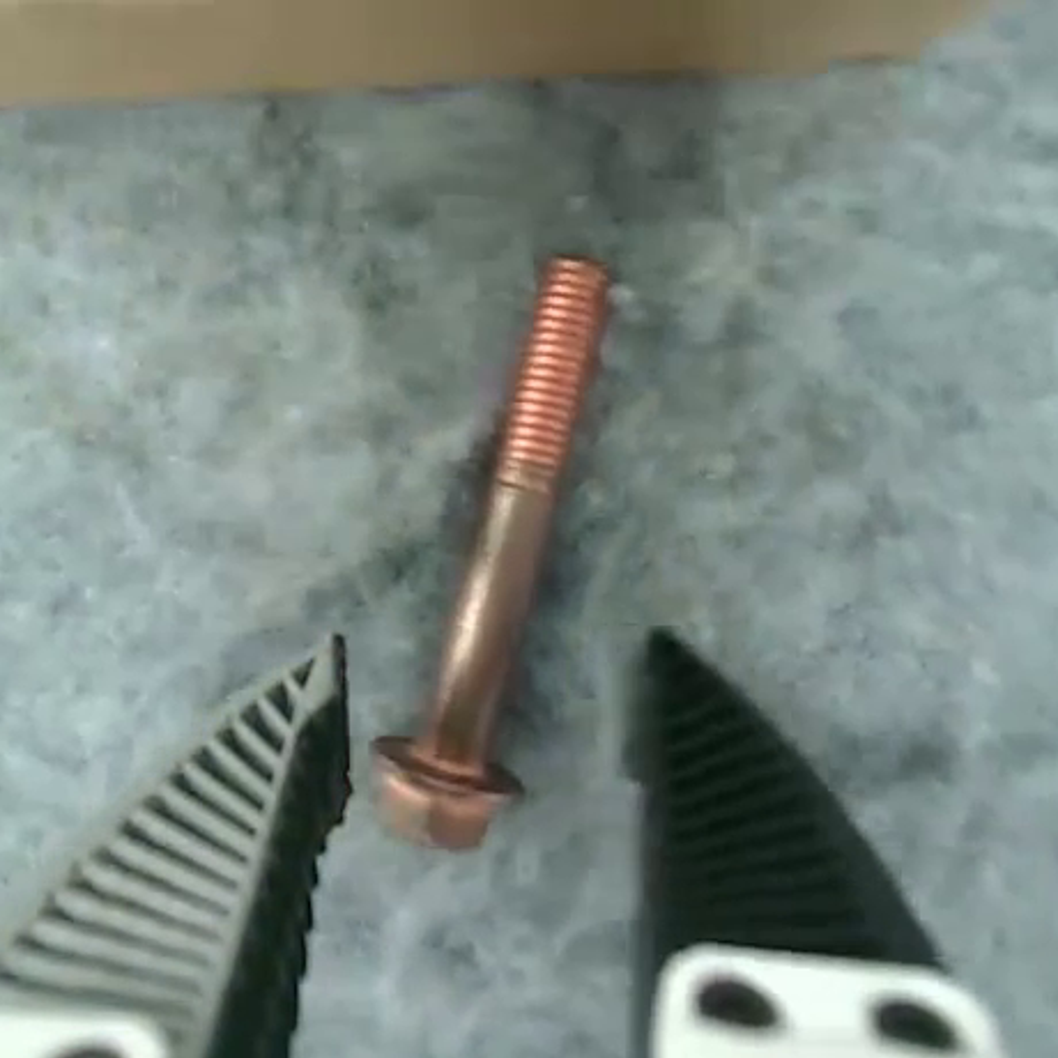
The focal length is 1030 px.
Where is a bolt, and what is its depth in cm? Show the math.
Location: (493, 553)
Endpoints: (433, 846), (525, 341)
Apparent span = sqrt((525 - 433)^2 + (846 - 341)^2) = 513 px
Real span: about 6.0 cm
Distance from the camera = focal length * real span / apparent span = 1030 * 6.0 / 513 = 12.0 cm
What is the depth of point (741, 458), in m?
0.12
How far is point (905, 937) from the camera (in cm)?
8.2
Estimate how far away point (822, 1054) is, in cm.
7.0
